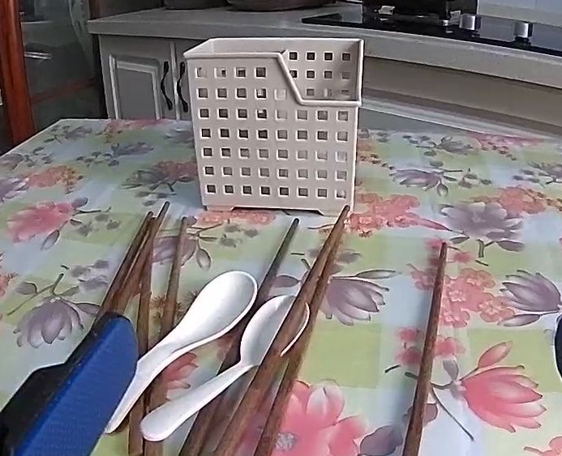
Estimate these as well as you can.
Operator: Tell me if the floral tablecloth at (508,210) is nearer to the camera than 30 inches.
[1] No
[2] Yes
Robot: 2
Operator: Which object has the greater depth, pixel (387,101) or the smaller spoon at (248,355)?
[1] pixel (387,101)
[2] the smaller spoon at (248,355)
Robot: 1
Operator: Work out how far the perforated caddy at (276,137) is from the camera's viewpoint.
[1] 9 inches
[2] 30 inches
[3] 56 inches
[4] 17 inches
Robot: 4
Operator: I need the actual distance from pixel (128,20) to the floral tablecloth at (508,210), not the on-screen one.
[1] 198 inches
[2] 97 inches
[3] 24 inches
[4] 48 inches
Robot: 4
